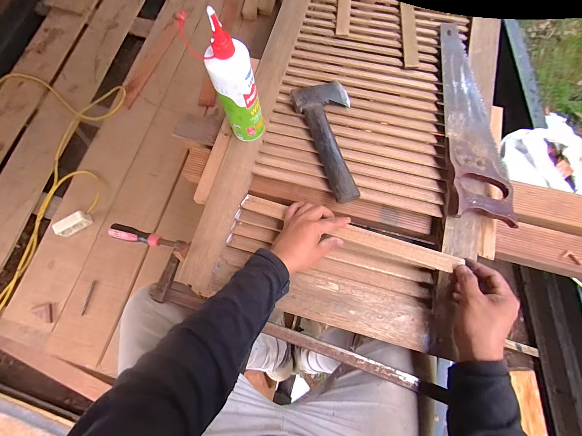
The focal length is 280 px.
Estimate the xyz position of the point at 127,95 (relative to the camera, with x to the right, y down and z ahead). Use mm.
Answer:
(-682, -512, 1150)

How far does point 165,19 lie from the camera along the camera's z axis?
1263mm

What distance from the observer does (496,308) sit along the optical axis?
0.37 m

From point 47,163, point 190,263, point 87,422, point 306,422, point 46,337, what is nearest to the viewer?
point 87,422

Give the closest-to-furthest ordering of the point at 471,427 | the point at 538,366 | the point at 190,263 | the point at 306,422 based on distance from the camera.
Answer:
1. the point at 471,427
2. the point at 306,422
3. the point at 190,263
4. the point at 538,366

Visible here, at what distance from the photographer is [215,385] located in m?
0.33

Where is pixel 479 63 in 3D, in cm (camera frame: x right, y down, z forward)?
(40.2, -33.2, 58.9)

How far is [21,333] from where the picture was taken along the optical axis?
92.8 cm

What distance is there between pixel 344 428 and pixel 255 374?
0.50m

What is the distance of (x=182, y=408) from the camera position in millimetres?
288

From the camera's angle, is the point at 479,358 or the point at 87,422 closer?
the point at 87,422

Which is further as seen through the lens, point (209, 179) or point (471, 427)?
point (209, 179)

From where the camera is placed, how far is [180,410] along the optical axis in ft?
0.93

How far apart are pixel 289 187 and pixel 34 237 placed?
1.05 m

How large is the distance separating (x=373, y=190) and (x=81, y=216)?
1005 mm

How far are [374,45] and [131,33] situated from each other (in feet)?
4.00

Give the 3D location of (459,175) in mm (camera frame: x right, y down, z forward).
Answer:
(306, -78, 502)

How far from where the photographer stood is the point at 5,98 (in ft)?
3.93

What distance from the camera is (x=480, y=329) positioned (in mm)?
365

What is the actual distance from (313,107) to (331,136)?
76 mm

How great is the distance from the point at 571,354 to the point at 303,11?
1.76 meters

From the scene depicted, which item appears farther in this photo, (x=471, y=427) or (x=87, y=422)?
(x=471, y=427)

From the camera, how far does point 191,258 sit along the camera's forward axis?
0.50 metres
